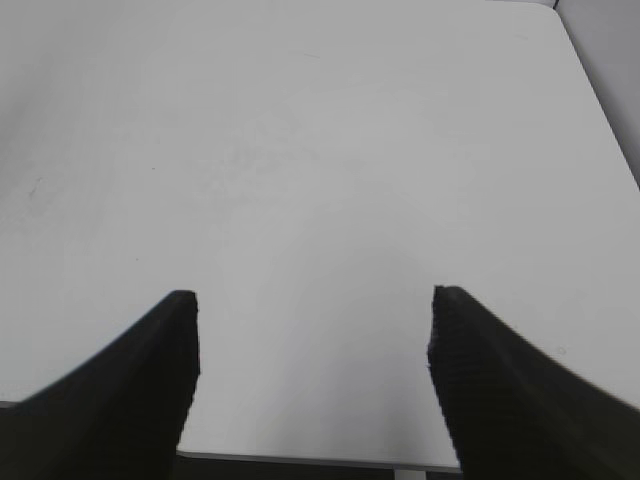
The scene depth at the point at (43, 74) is 556 millimetres.
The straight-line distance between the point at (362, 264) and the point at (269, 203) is 105 millimetres.
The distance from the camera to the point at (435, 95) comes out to 554 millimetres.
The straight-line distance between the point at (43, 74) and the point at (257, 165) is 283 millimetres.
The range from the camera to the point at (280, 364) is 358 millimetres.
